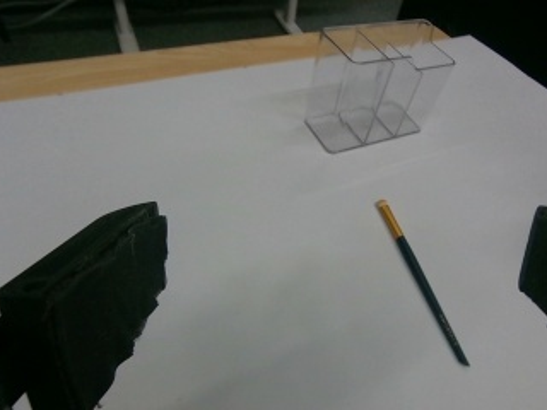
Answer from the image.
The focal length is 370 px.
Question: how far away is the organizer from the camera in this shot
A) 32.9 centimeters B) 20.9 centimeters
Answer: A

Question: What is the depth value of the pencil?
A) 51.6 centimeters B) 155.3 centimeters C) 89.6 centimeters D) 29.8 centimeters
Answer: D

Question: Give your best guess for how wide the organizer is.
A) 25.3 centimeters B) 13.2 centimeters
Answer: B

